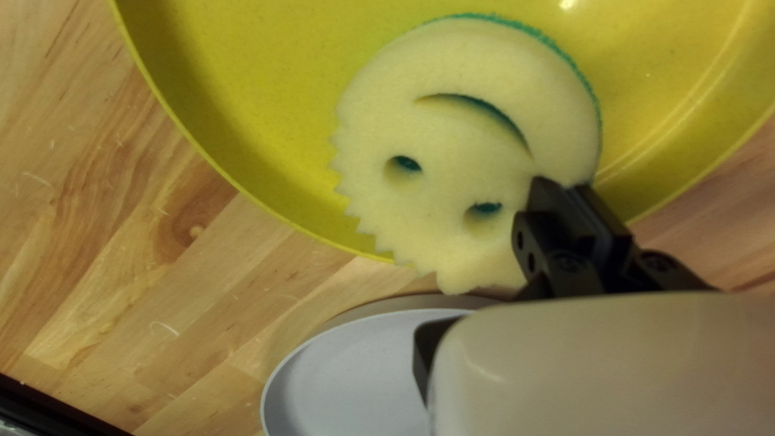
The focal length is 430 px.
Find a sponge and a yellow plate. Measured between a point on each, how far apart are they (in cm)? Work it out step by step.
Sponge: pixel (452, 145), depth ~ 14.6 cm
Yellow plate: pixel (241, 97), depth ~ 18.9 cm
Gap in the image plane ~ 9.1 cm
Depth gap = 18.9 - 14.6 = 4.3 cm
Distance = sqrt(gap in the image plane**2 + depth gap**2) = sqrt(9.1**2 + 4.3**2) = 10.1 cm
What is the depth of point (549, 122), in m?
0.13
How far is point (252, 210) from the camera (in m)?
0.23
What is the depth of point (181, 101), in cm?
17.5
